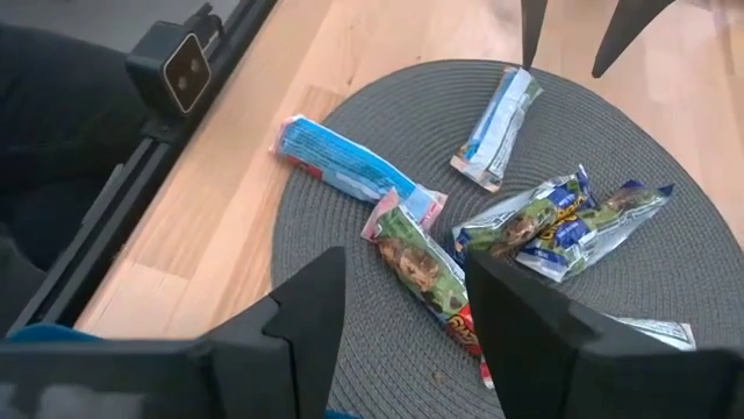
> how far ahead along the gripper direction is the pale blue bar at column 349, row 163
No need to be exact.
16 cm
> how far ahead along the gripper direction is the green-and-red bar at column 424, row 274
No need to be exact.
11 cm
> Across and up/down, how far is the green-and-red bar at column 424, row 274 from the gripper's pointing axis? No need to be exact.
Right by 2 cm; down by 7 cm
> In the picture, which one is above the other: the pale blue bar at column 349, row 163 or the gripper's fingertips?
The pale blue bar at column 349, row 163
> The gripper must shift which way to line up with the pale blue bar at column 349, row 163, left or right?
Left
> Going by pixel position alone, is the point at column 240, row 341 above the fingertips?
No
